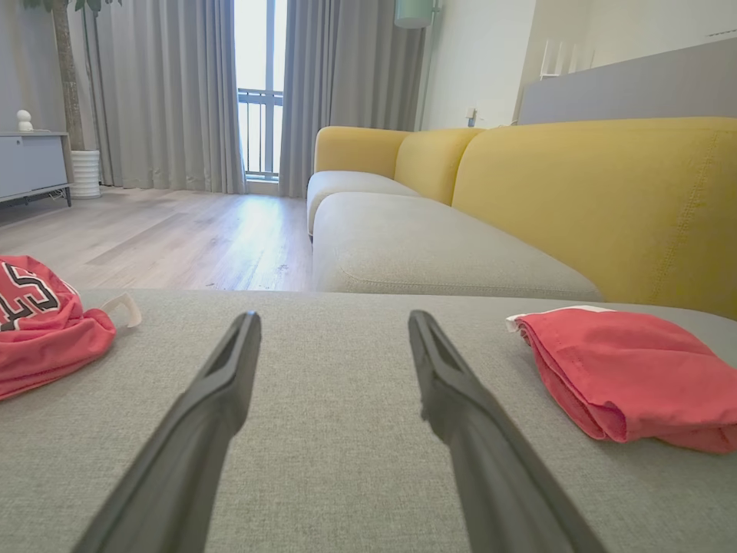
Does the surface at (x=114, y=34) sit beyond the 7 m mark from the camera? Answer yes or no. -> No.
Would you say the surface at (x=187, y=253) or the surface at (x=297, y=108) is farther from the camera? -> The surface at (x=297, y=108).
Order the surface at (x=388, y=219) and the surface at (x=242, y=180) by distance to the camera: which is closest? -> The surface at (x=388, y=219).
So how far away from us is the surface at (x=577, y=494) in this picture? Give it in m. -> 0.23 m.
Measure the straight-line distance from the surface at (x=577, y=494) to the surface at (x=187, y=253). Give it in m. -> 1.88 m.
